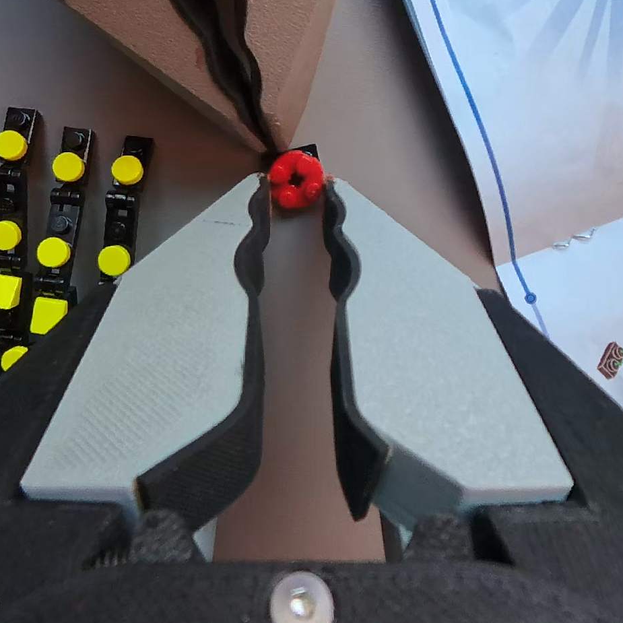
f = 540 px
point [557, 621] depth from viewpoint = 54 mm
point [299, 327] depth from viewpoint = 167 mm
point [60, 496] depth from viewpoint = 66 mm
